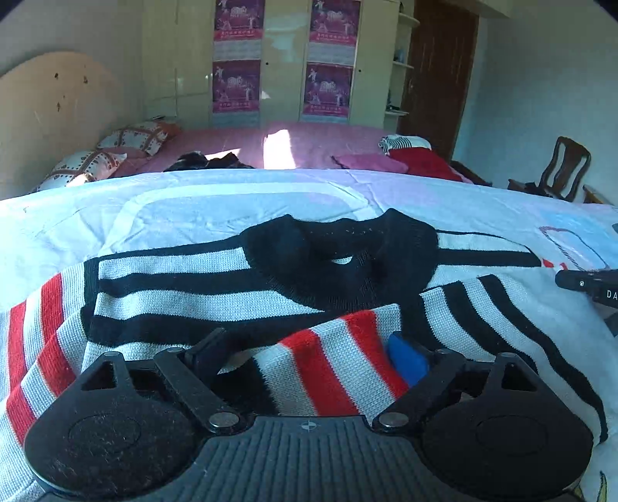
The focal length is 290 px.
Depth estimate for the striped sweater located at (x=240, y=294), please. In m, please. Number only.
0.171

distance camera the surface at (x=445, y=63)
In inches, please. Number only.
90.7

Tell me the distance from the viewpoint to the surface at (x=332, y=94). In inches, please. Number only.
83.5

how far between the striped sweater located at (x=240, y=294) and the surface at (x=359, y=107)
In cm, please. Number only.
252.8

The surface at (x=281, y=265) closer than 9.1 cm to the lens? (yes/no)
no

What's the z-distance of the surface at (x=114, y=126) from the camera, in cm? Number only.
139.9

